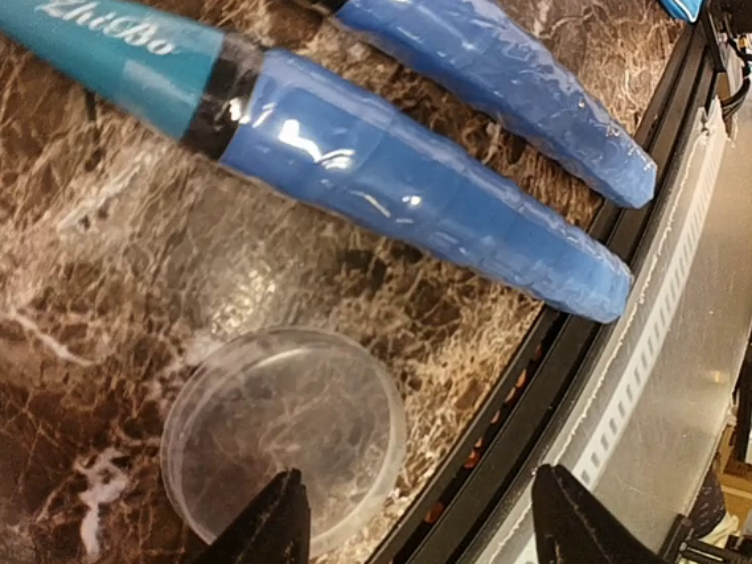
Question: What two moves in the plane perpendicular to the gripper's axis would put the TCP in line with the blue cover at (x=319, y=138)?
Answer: 1.8 cm left / 7.4 cm up

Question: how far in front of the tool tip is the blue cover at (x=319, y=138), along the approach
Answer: 1.4 cm

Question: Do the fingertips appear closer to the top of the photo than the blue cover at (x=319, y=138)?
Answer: no

